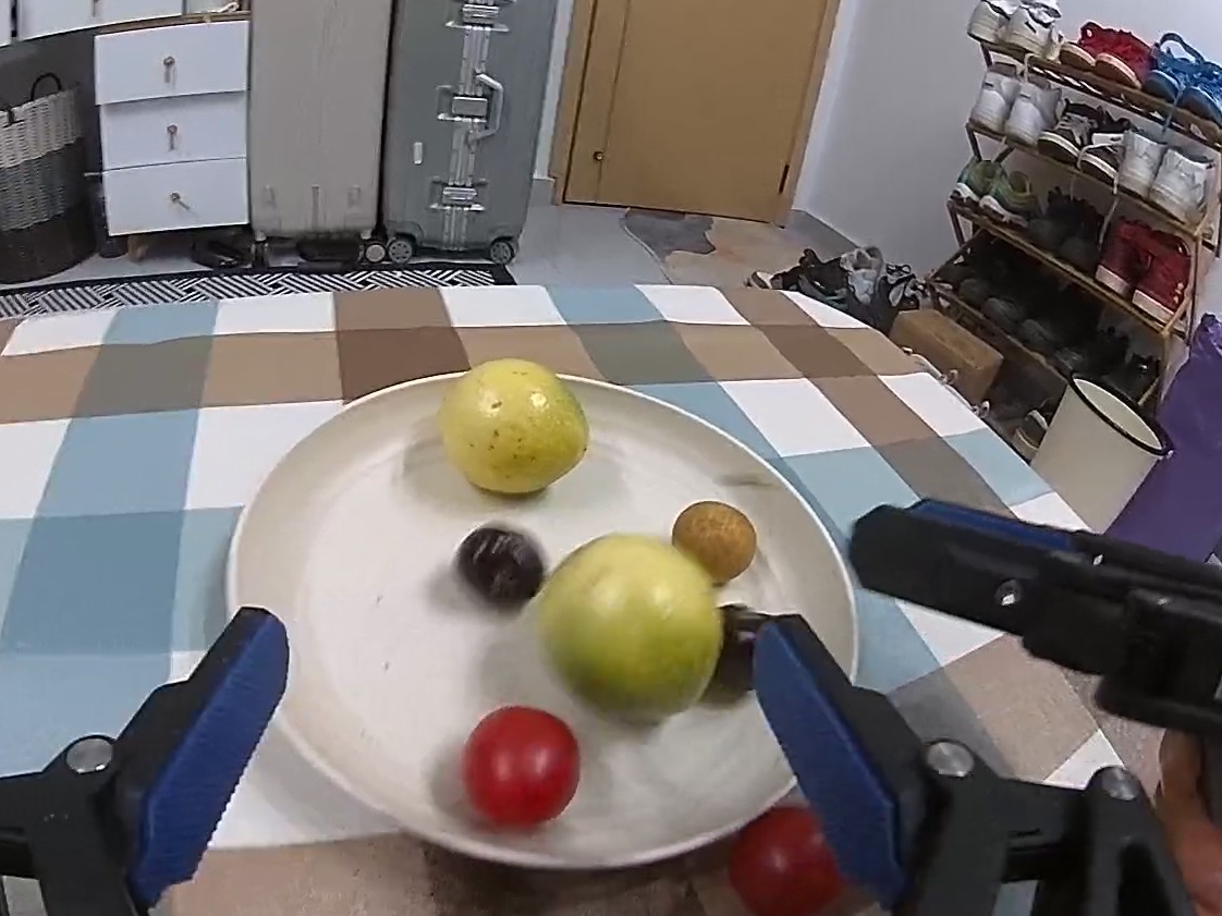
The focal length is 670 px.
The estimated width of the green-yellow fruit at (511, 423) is 4.7 cm.
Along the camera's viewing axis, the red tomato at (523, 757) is 14.0 cm out.
